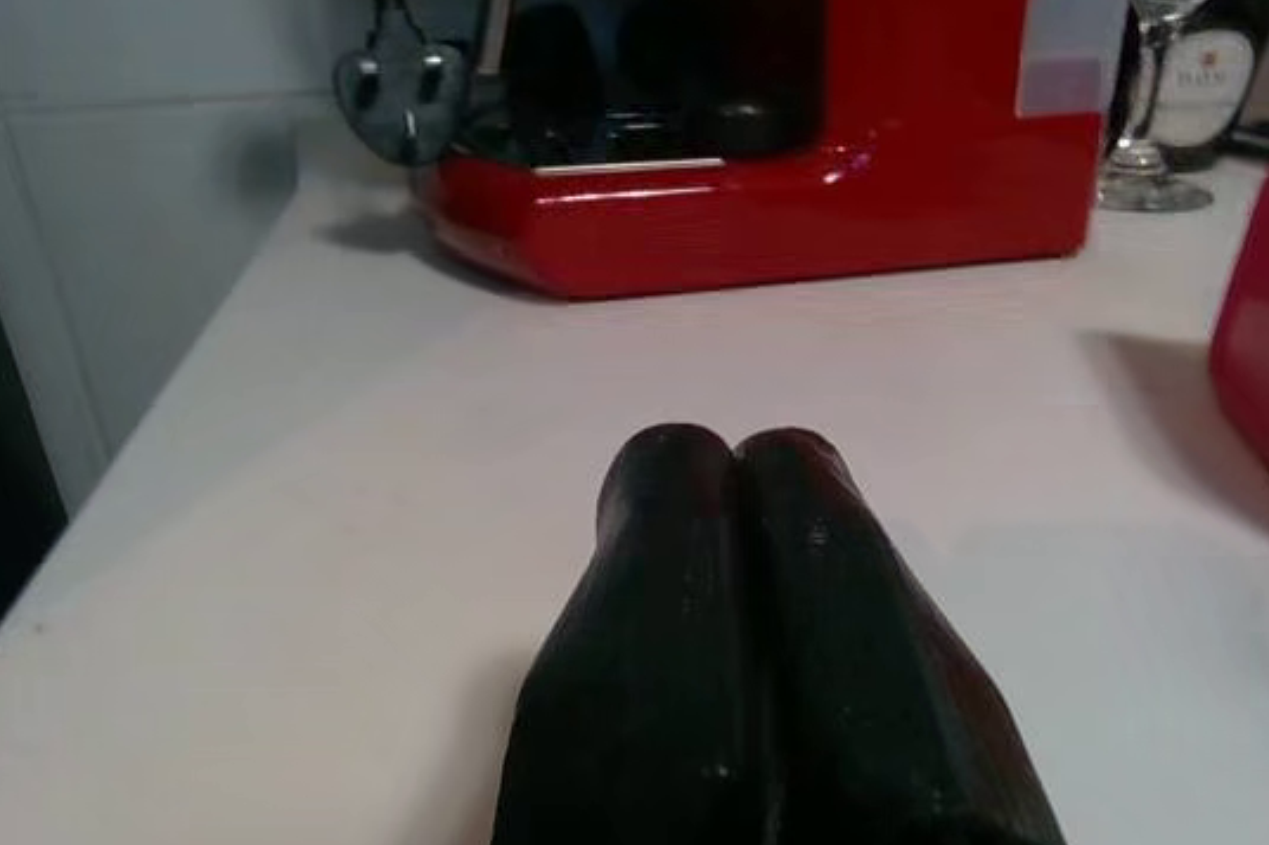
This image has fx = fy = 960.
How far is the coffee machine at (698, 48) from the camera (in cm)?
33.1
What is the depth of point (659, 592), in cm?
6.9
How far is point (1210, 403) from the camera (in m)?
0.240
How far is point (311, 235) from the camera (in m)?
0.399
